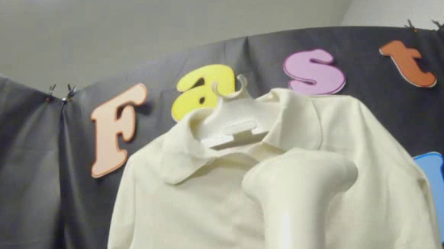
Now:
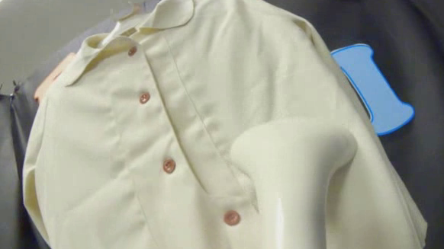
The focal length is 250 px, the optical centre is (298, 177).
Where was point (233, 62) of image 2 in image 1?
[365, 223]
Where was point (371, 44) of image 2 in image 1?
[443, 152]
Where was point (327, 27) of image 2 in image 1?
[407, 127]
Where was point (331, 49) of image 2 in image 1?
[409, 155]
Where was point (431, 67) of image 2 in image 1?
out of view
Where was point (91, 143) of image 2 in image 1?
out of view
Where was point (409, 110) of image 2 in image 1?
out of view
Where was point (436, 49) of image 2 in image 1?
out of view
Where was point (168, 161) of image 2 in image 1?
out of view
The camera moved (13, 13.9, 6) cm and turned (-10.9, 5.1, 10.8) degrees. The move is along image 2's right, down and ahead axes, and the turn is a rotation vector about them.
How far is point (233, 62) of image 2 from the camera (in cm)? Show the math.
Same point in image 1: (365, 223)
Lens distortion: too large to triangulate
Depth ≈ 24.0 cm
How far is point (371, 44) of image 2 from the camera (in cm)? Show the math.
Same point in image 1: (443, 152)
Lens distortion: too large to triangulate
Depth ≈ 62.5 cm
